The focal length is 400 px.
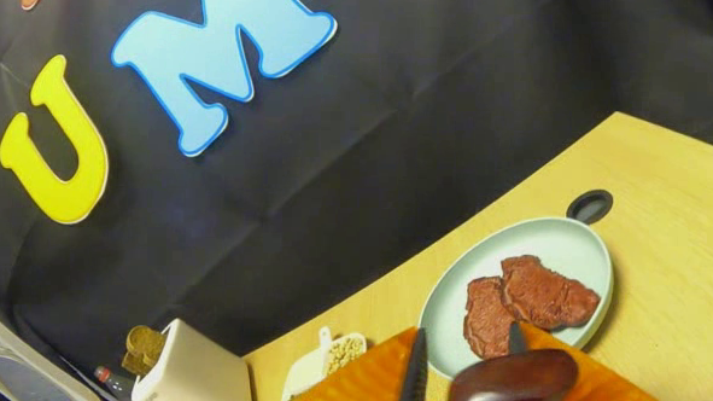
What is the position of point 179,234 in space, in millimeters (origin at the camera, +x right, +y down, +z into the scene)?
(-351, 81, 701)

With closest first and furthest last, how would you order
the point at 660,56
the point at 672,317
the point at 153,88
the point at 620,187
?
the point at 672,317
the point at 620,187
the point at 660,56
the point at 153,88

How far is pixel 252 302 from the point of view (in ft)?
2.42

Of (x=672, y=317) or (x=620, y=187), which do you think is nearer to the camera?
(x=672, y=317)

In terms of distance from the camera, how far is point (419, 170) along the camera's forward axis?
619mm

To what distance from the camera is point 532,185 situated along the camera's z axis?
491 millimetres

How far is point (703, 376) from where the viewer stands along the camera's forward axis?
0.15 metres

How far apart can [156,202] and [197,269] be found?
165 millimetres

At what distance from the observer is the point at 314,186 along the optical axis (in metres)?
0.65

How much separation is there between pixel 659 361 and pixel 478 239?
0.31 m

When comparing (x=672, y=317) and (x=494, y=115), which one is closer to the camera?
(x=672, y=317)

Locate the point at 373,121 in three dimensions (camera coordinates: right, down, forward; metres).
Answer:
(0.024, -0.139, 0.601)

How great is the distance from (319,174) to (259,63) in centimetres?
22.9

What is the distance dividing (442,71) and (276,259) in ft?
1.52

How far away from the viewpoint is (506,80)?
0.54 meters

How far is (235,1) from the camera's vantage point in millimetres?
555

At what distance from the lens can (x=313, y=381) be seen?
459mm

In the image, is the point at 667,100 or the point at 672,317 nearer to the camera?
the point at 672,317

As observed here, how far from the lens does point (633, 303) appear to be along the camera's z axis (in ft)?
0.80

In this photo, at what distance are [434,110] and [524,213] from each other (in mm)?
236

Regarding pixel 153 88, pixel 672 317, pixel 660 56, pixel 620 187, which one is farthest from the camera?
pixel 153 88

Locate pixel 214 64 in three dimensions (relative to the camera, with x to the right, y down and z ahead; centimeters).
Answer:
(-25.5, -24.6, 59.4)

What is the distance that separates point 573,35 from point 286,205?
57.4cm
